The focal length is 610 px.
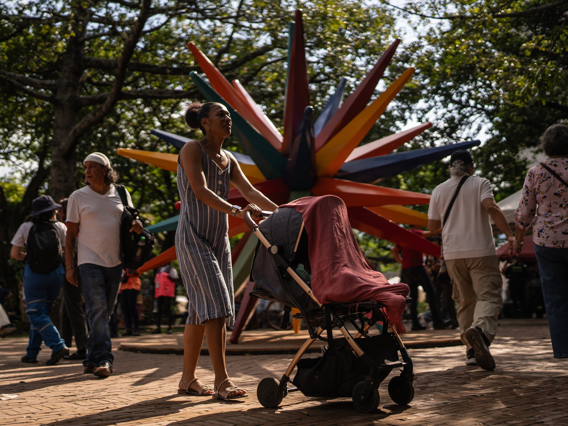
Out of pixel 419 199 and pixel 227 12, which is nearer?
pixel 419 199

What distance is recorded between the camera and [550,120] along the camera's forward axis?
62.0 ft

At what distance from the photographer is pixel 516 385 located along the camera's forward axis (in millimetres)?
4477

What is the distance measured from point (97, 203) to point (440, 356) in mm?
3992

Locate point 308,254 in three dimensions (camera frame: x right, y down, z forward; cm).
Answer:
(16, 28, 410)

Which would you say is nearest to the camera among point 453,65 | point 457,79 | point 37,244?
point 37,244

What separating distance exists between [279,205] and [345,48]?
726 centimetres

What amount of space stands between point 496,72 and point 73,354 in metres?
9.29

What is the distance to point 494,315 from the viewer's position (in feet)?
18.3

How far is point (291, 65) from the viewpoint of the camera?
8273 millimetres

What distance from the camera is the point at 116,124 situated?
22.4m

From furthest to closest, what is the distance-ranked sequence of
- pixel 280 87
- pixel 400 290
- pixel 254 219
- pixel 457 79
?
pixel 457 79 > pixel 280 87 > pixel 254 219 > pixel 400 290

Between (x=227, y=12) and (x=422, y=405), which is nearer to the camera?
(x=422, y=405)

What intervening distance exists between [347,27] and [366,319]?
12019 millimetres

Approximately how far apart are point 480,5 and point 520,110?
7824 millimetres

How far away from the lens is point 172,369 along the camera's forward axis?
6.14 meters

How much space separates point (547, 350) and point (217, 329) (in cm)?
455

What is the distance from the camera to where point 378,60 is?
335 inches

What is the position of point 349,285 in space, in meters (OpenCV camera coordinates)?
(0.38, 0.43, 3.57)

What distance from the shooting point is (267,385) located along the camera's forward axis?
383 cm

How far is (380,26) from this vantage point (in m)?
15.2

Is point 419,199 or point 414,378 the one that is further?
point 419,199

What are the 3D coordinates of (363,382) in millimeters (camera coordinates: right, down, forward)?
(467, 992, 3559)
